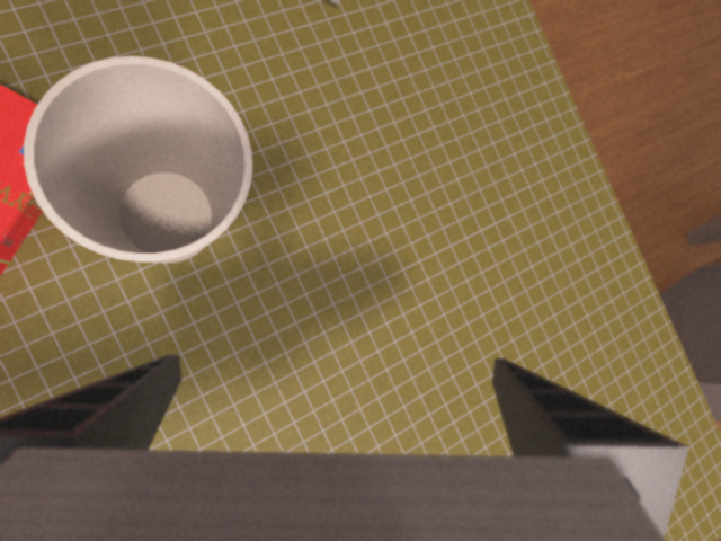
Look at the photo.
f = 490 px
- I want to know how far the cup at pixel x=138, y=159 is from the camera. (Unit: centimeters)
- Approx. 26.3 centimeters.
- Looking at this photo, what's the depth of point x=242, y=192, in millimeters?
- Approx. 197 millimeters.
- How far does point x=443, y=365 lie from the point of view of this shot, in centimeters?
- Approx. 33.5 centimeters.
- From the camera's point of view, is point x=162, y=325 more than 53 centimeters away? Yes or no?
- No.
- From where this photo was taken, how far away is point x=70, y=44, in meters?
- Approx. 0.285 meters.
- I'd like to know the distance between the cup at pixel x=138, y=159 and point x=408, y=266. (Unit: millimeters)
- Approx. 178 millimeters.
